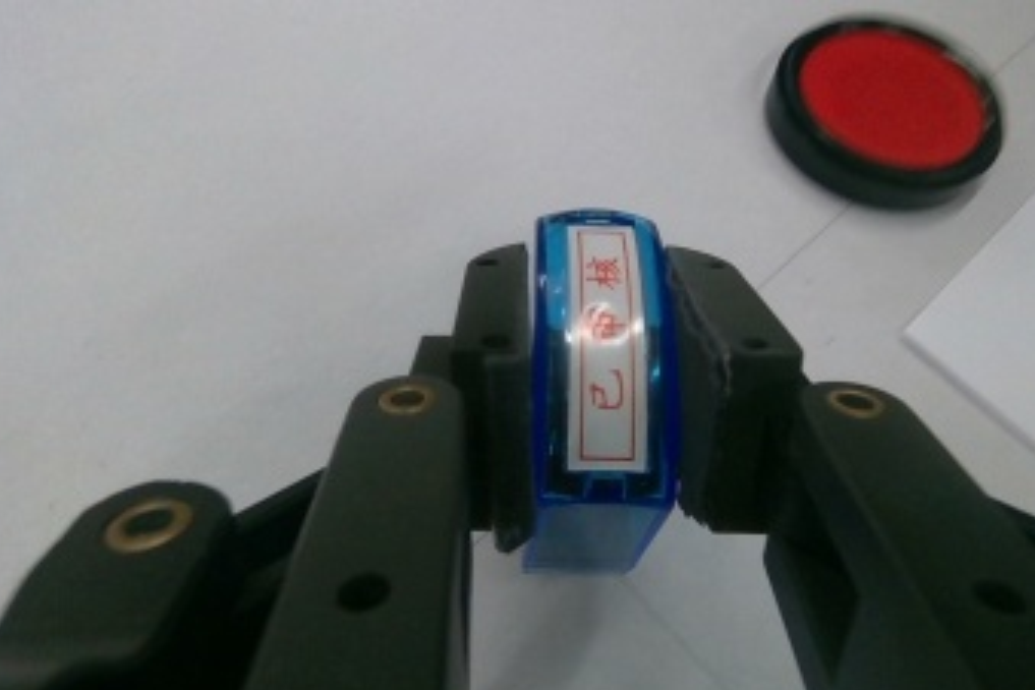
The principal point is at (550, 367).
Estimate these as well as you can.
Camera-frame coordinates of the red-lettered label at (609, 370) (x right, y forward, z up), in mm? [9, 97, -1]
